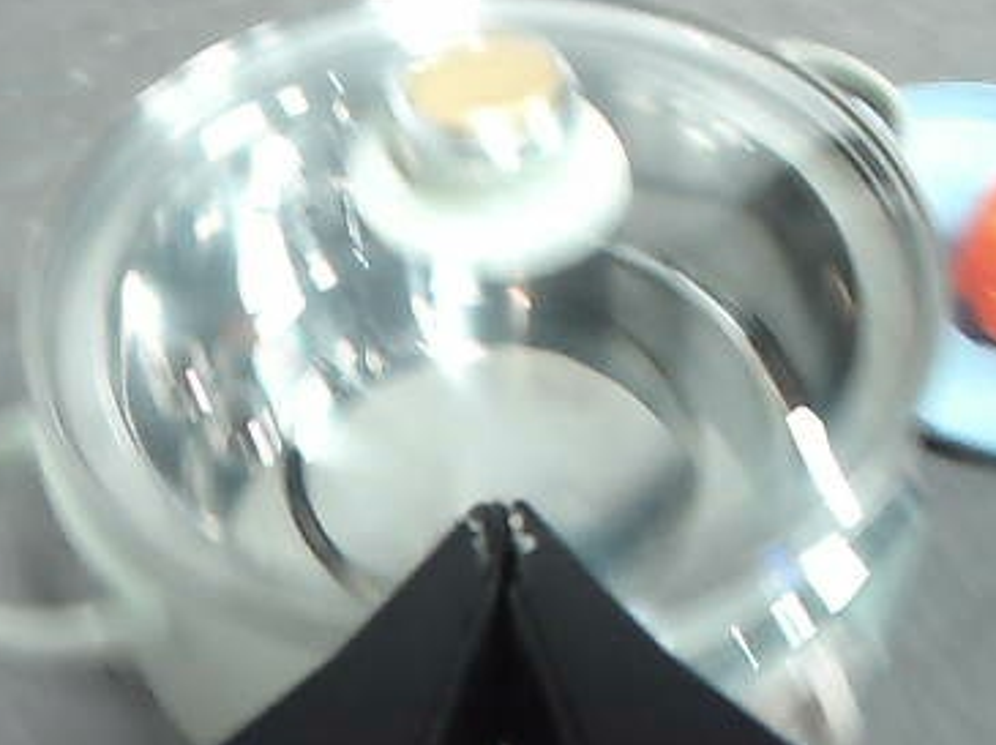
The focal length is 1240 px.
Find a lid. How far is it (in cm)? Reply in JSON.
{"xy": [446, 244], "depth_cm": 29.6}
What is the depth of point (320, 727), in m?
0.085
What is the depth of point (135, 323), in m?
0.346
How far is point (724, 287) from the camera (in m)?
0.416
